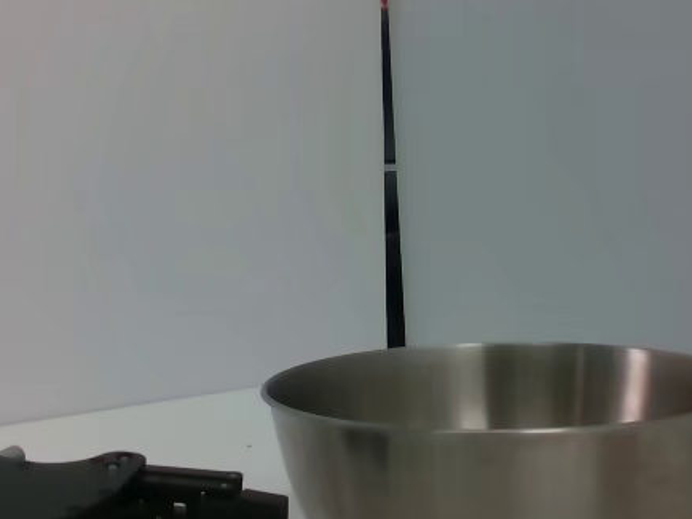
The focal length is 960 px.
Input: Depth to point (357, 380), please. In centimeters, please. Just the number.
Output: 52.5
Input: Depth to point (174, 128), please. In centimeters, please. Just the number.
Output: 90.2
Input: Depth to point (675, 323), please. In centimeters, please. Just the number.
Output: 74.1
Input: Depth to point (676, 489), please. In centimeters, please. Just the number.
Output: 37.1
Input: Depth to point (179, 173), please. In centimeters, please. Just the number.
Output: 90.7
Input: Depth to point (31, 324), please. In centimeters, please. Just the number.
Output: 84.4
